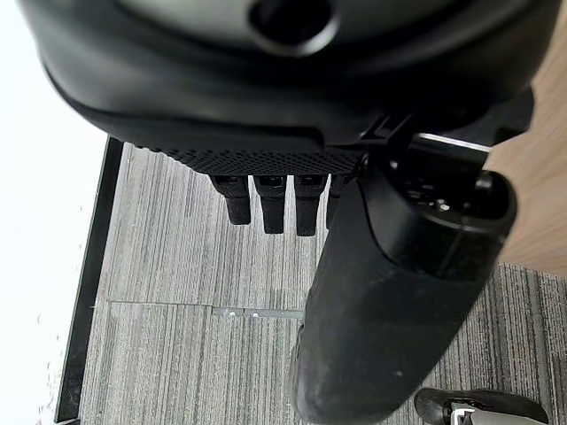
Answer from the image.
**What distance is the spot at (169, 298) from the camera at?**
Roughly 604 mm from the viewpoint.

**Depth estimate for the spot at (132, 320), please.**
Depth: 608 mm.

**Which one is more in the foreground, the spot at (223, 297) or the spot at (333, 166)?**
The spot at (333, 166) is nearer the lens.

**depth check: the spot at (80, 193) vs the spot at (488, 350), which is farther**
the spot at (80, 193)

**If I'm looking through this camera, how far away is the spot at (324, 275)?**
The depth is 77 mm.

**How far is it from the spot at (333, 166) over to the spot at (324, 275)?**
Close to 35 mm.

**Find the real distance, not the image one, between the spot at (488, 350) and the spot at (80, 193).**
The distance is about 937 mm.

